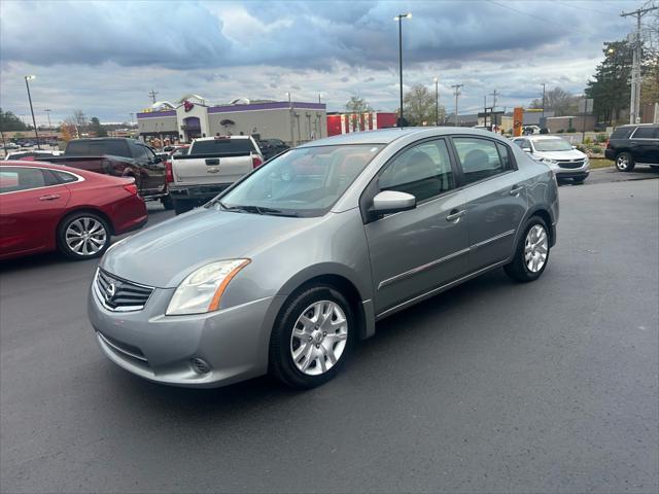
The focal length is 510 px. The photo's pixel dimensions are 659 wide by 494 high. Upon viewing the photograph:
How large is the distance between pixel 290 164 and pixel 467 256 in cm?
180

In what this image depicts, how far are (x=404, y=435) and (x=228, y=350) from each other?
1.12 meters

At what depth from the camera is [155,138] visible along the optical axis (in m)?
71.7

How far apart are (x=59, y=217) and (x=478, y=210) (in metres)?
5.88

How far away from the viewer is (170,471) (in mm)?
2658

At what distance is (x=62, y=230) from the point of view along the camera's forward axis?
7.34 metres

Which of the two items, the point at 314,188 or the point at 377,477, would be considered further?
the point at 314,188

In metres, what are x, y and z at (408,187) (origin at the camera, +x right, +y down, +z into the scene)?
(0.64, -0.48, 4.08)

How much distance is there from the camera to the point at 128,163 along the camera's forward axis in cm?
1153

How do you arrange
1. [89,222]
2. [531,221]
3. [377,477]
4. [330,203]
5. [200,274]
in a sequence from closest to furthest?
[377,477] < [200,274] < [330,203] < [531,221] < [89,222]

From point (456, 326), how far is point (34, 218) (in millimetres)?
5895

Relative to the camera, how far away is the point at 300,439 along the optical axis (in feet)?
9.47

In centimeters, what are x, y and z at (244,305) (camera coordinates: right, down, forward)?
(-50, 34, 297)

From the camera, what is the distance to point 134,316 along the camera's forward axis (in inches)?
119

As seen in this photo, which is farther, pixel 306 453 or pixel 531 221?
pixel 531 221

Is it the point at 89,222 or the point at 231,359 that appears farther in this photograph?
the point at 89,222

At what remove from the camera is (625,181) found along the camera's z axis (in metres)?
16.3

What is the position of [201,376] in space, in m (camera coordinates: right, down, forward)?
(-0.75, 0.76, 2.96)

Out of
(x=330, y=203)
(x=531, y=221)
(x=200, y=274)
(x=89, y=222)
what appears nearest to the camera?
(x=200, y=274)

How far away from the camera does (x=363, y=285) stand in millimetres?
3600

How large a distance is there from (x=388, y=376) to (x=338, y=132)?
2917 inches

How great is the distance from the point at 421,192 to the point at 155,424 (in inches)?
103

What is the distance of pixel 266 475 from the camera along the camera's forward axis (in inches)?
102
